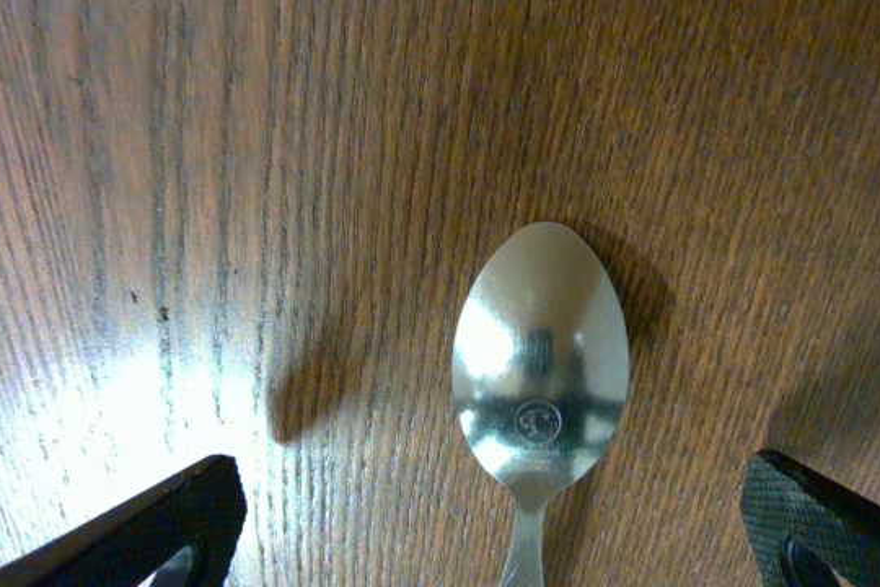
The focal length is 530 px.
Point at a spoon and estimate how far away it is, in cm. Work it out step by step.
Pixel: (540, 348)
Endpoints: (455, 404), (623, 404)
Size in the image = 623 - 455 = 168 px
Physical size ~ 2.7 cm
Depth = focal length * physical size / size in the image = 530 * 2.7 / 168 = 8.5 cm
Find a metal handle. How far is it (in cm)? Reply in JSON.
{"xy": [530, 529], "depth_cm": 9.0}
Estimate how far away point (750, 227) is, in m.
0.08
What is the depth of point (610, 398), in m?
0.09
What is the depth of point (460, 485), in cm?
10.7
